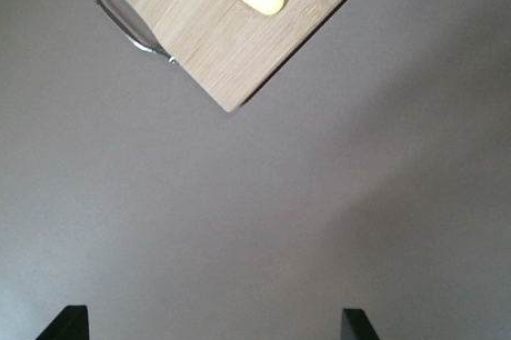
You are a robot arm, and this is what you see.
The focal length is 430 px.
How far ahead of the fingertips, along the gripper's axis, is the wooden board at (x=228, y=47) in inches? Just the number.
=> 7.2
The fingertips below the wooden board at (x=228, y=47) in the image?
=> yes
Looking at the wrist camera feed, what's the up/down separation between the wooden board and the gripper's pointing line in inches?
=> up 5.0
